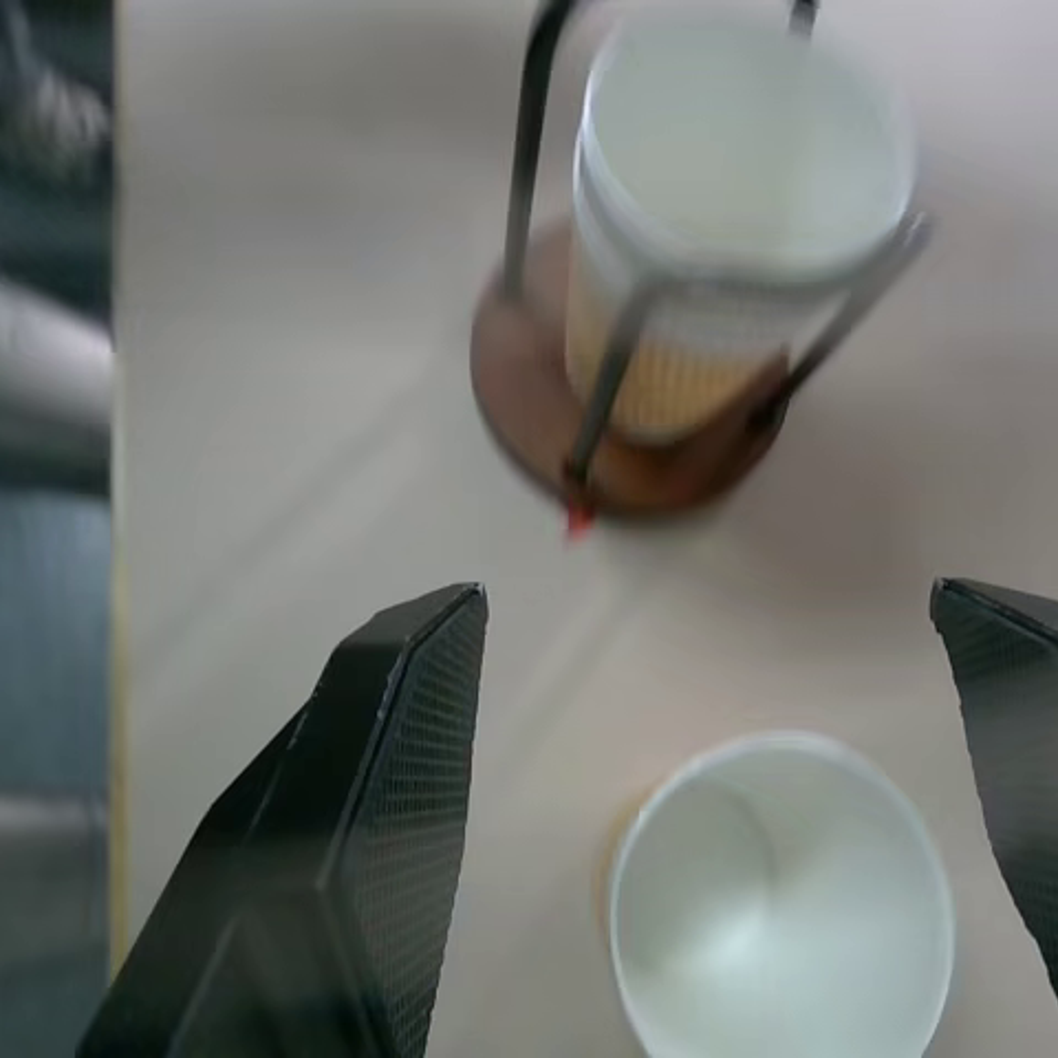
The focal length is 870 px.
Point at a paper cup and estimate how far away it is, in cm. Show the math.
Location: (706, 87)
Edges: (576, 223), (882, 238)
Size in pixels = √((882 - 576)² + (238 - 223)²) = 306 px
Actual size ≈ 6.5 cm
Distance = focal length · actual size / size in pixels = 870 · 6.5 / 306 = 18.5 cm
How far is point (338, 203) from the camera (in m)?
0.279
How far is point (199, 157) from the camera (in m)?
0.274
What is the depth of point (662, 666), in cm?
26.4
